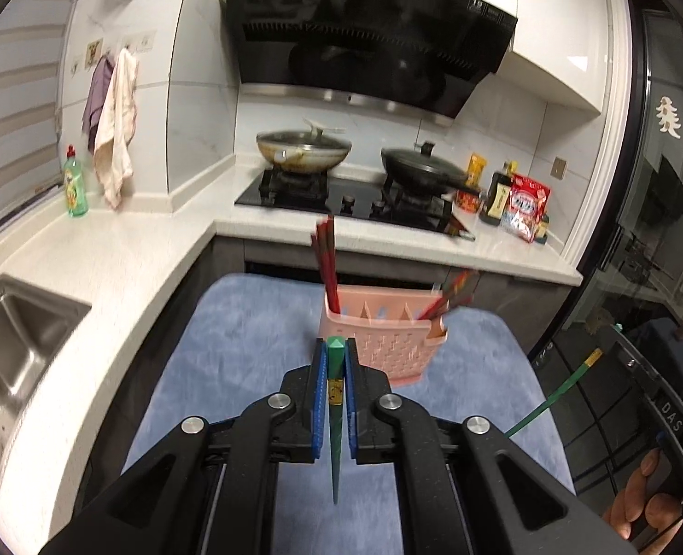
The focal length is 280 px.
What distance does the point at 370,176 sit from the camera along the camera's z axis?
45.85 inches

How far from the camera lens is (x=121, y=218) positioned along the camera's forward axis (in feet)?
1.953

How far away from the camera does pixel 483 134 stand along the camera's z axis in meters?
1.076

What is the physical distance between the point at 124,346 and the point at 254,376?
208 millimetres

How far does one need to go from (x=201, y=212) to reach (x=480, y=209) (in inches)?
42.93

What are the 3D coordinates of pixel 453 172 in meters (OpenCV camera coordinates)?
(0.364, -0.338, 0.823)

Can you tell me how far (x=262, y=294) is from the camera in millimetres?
554

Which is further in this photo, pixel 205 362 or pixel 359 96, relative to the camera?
pixel 359 96

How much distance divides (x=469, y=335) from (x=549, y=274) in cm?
53.9

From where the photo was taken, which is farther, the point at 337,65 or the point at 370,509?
the point at 337,65

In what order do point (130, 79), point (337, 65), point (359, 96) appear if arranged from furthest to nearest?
point (359, 96), point (337, 65), point (130, 79)

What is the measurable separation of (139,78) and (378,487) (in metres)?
0.949

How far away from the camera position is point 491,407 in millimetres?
410

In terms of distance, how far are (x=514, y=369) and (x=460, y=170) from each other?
684 millimetres

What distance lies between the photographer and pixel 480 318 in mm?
619

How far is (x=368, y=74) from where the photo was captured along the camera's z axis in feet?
2.776

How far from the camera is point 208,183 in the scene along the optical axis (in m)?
0.867

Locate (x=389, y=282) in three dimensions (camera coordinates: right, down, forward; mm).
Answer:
(141, 13, 819)

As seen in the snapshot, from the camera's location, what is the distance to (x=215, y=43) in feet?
1.942

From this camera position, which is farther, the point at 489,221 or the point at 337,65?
the point at 489,221

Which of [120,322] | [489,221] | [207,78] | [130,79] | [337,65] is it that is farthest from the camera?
[489,221]

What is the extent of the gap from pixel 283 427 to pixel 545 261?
1117 millimetres

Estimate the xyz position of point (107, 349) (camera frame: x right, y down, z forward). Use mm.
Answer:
(-334, 106, 294)
